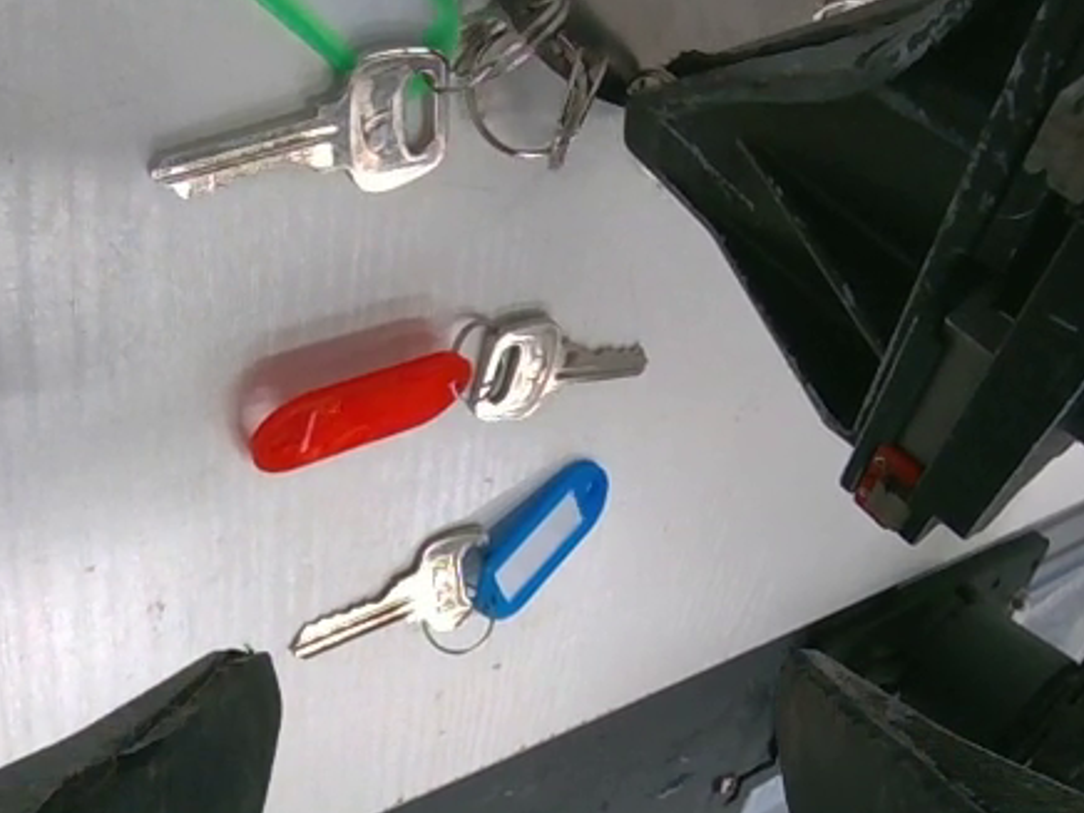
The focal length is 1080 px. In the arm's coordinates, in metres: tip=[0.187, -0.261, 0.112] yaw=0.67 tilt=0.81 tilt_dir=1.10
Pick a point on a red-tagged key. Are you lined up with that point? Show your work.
Red-tagged key: pixel (389, 401)
Spot straight below the gripper: (236, 475)
Offset right in the image: about 0.030 m
Offset up in the image: about 0.007 m
Image right, in the arm's axes = (cos(yaw), sin(yaw)) = (cos(0.67), sin(0.67)) = (0.784, 0.621)
Image up, in the arm's axes = (-sin(yaw), cos(yaw)) = (-0.621, 0.784)
Move = offset right * image right + offset up * image up = 0.030 * (0.784, 0.621) + 0.007 * (-0.621, 0.784) = (0.019, 0.024) m
Goal = tip + move = (0.187, -0.261) + (0.019, 0.024) = (0.206, -0.237) m
Length of the move = sqrt(0.019^2 + 0.024^2) = 0.031 m
Lined up (within 0.02 m)? 0.031 >= 0.02, so no
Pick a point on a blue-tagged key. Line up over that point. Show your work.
Blue-tagged key: pixel (535, 538)
Spot straight below the gripper: (236, 475)
Offset right in the image: about 0.072 m
Offset up in the image: about -0.044 m
Image right, in the arm's axes = (cos(yaw), sin(yaw)) = (cos(0.67), sin(0.67)) = (0.784, 0.621)
Image up, in the arm's axes = (-sin(yaw), cos(yaw)) = (-0.621, 0.784)
Move = offset right * image right + offset up * image up = 0.072 * (0.784, 0.621) + (-0.044) * (-0.621, 0.784) = (0.084, 0.010) m
Goal = tip + move = (0.187, -0.261) + (0.084, 0.010) = (0.271, -0.251) m
Length of the move = sqrt(0.084^2 + 0.010^2) = 0.085 m
Lined up before the move (within 0.02 m)? 0.085 >= 0.02, so no
